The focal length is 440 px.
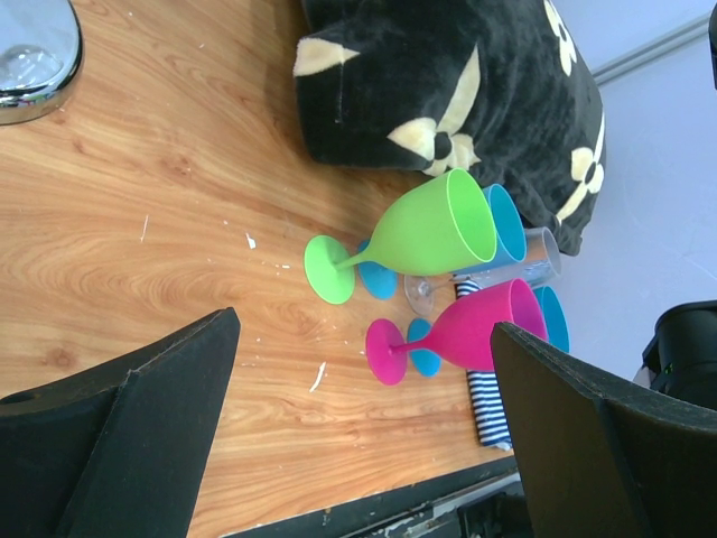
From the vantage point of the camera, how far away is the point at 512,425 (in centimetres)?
12.7

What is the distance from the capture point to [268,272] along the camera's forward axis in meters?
0.394

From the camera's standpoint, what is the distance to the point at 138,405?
86 mm

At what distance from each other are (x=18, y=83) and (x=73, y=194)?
6.8 cm

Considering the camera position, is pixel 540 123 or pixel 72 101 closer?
pixel 72 101

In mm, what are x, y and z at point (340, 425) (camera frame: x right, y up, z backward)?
(-24, -143, -411)

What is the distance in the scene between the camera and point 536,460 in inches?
4.30

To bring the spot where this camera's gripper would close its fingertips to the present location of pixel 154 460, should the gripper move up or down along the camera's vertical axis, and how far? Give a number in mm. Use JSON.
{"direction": "down", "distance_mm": 22}

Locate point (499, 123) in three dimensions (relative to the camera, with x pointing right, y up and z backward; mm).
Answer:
(152, 170, -497)

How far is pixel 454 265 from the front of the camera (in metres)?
0.360

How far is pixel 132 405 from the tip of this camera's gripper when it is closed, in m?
0.079

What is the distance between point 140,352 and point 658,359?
42.8 cm

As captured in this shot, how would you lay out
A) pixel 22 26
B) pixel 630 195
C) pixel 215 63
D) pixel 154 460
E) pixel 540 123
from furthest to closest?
pixel 630 195, pixel 540 123, pixel 215 63, pixel 22 26, pixel 154 460

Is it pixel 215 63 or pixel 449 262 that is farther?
pixel 215 63

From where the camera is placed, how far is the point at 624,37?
83.7cm

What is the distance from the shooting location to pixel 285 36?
0.510 m

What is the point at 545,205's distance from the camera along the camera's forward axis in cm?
66.3

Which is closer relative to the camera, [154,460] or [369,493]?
[154,460]

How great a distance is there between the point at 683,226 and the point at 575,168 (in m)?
0.295

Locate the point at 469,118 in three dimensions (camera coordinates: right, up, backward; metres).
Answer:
(0.111, 0.164, -0.463)

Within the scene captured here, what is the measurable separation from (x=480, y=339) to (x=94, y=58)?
38.1cm

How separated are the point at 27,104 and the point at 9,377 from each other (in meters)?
0.161

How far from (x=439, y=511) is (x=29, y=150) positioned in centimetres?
50.8

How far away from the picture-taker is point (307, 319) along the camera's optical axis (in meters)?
0.416

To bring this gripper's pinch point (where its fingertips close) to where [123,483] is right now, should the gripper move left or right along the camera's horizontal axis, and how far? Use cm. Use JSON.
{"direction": "left", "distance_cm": 4.5}

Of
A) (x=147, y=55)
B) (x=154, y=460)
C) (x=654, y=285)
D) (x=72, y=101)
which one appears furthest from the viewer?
(x=654, y=285)

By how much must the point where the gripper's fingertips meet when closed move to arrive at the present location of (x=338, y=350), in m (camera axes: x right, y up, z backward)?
(-0.026, -0.058, -0.288)
